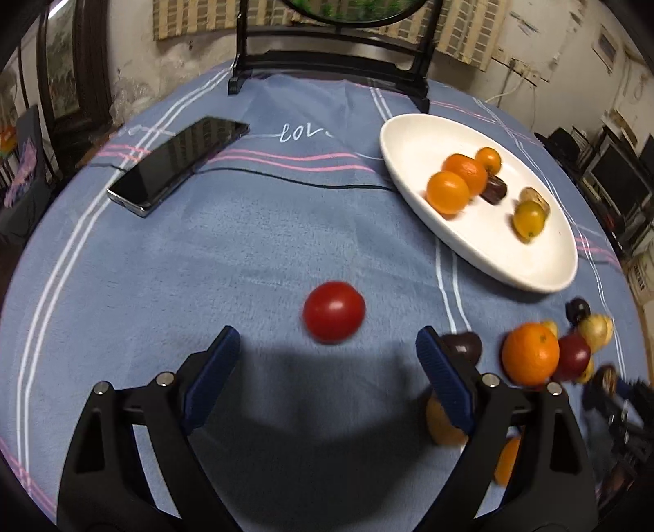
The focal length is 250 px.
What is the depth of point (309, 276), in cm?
15.4
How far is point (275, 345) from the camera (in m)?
0.127
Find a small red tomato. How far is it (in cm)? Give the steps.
Location: (334, 311)
Endpoints: (309, 335), (356, 290)
Apparent span = sqrt((356 - 309)^2 + (335 - 290)^2) = 65 px
Actual span ≈ 3.3 cm
Distance from the camera = focal length * actual span / apparent span = 250 * 3.3 / 65 = 12.7 cm
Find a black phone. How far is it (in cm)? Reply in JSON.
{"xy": [178, 164], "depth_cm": 19.3}
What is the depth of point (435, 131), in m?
0.268
